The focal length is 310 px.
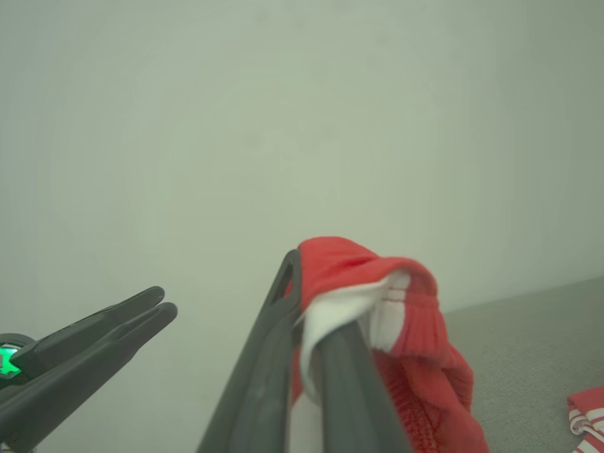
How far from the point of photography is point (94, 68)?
0.535 metres

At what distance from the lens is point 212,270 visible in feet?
2.029

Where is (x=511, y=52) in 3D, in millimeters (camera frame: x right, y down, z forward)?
(337, -280, 488)

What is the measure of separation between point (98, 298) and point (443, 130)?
739mm

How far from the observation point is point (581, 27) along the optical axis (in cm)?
46.9

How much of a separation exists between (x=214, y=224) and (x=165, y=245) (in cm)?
10.9

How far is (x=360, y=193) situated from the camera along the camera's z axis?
0.561 meters

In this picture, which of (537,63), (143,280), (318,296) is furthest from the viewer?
(143,280)

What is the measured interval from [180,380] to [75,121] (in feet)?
1.789

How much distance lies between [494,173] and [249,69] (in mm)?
452

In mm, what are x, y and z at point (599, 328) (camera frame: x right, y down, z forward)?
(409, 139, 379)

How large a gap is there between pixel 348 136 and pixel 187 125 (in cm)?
27.7

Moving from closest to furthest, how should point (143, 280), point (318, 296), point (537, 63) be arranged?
point (318, 296), point (537, 63), point (143, 280)

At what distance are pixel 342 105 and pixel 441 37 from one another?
0.185 m

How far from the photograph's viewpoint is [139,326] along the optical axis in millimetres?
192

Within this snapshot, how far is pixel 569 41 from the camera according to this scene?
18.70 inches

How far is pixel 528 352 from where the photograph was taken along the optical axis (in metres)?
0.380

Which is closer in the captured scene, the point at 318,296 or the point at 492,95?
the point at 318,296

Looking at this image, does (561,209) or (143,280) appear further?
(143,280)

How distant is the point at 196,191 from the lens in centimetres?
58.5

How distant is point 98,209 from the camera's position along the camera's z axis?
1.987ft

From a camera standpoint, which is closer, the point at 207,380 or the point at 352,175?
the point at 352,175

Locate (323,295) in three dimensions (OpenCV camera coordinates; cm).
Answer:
(0.6, 1.8, 8.0)
